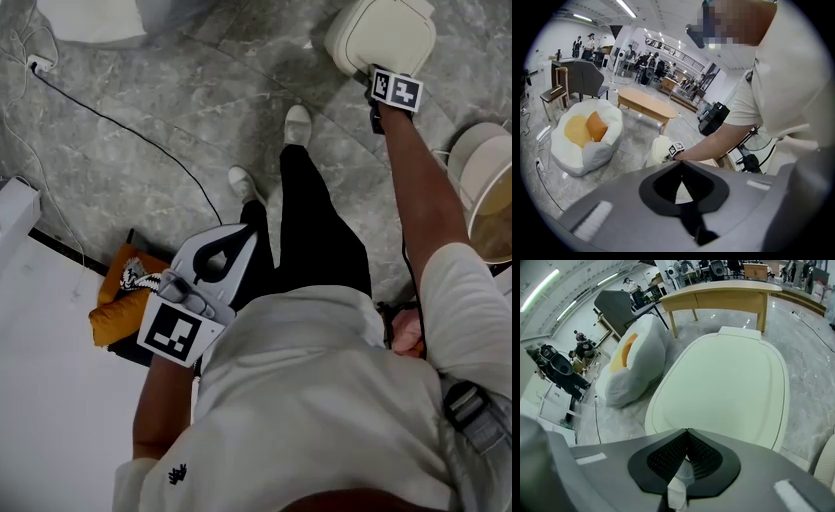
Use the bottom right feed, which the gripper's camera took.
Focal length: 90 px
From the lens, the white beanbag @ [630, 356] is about 46 cm away.
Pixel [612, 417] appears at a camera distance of 78 cm.
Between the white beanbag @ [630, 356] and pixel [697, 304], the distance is 55 cm.
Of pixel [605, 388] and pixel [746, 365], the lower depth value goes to pixel [746, 365].
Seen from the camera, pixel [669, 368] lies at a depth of 78 cm.
